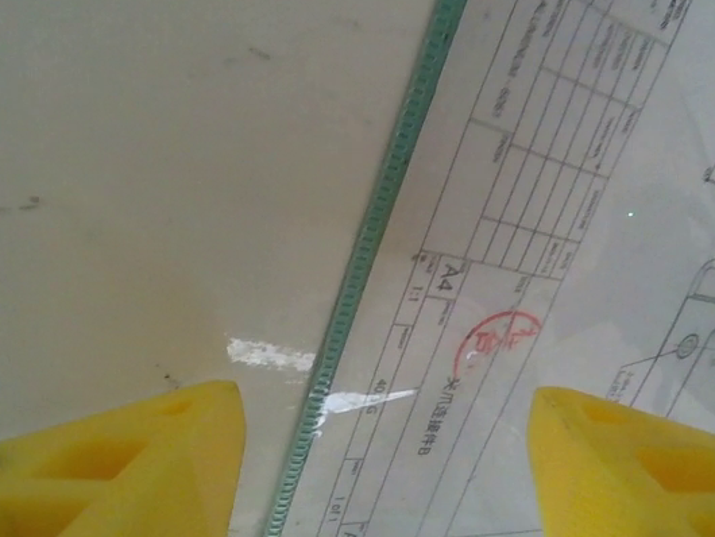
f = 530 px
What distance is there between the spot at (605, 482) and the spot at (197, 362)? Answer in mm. approximately 70 mm
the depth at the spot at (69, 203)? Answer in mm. approximately 80 mm
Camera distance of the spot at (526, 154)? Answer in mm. approximately 104 mm
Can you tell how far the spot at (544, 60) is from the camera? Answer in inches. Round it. approximately 4 in
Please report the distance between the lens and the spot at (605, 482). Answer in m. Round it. approximately 0.06 m
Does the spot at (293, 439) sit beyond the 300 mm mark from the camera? nope
